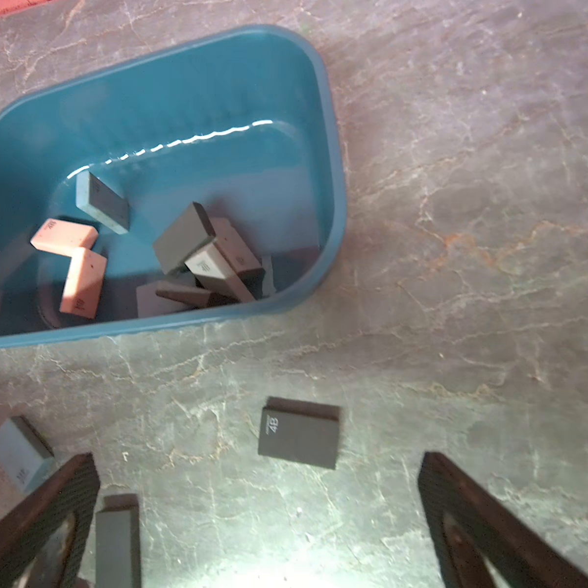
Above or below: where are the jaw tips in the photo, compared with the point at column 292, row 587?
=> above
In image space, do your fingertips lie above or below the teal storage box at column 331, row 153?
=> below
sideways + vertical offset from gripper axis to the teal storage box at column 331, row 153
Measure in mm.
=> right: 35, up: 71
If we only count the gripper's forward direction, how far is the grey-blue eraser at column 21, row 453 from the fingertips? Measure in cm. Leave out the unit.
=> 9.1
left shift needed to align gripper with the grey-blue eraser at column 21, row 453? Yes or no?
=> yes
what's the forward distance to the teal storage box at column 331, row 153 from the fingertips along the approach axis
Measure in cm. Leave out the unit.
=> 11.1
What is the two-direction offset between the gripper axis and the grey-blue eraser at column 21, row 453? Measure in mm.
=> left: 162, down: 107
